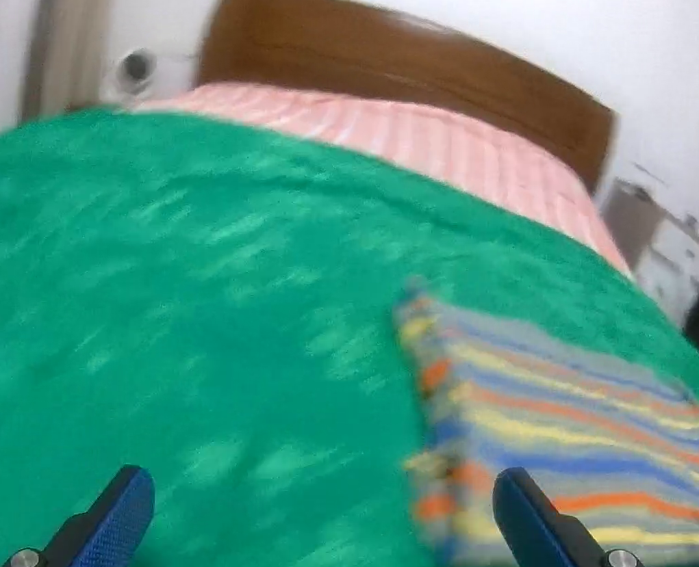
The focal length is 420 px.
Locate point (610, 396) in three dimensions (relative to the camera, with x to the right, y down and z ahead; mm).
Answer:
(252, 97, 344)

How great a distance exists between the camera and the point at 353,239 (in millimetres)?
462

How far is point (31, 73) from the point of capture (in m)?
1.422

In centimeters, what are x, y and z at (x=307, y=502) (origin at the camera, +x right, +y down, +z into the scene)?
(-1.7, 9.2, 16.3)

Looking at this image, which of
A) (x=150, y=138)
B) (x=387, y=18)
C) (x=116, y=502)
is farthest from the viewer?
(x=387, y=18)

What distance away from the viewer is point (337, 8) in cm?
149.0

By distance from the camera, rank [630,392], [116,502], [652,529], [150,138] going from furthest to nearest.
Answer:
[150,138], [630,392], [652,529], [116,502]

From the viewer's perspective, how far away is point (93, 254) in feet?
0.933

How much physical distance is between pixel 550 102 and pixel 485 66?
300mm

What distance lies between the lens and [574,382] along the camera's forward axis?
13.49 inches

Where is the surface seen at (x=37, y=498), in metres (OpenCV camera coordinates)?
(-0.121, 0.079, 0.117)

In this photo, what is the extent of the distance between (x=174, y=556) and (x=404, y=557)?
9.4 cm

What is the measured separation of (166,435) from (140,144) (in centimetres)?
57.4

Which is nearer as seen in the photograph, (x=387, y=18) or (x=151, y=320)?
(x=151, y=320)

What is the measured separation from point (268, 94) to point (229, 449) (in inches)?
60.92

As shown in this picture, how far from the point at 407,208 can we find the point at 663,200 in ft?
5.937

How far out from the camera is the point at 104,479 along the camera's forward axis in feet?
0.454

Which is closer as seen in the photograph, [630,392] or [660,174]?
[630,392]

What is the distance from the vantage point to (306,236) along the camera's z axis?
425 millimetres

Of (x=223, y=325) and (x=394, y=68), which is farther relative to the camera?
(x=394, y=68)

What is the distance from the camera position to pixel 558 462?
214 mm

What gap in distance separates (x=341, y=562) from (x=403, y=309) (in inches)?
8.85

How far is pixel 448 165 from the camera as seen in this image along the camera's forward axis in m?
1.249
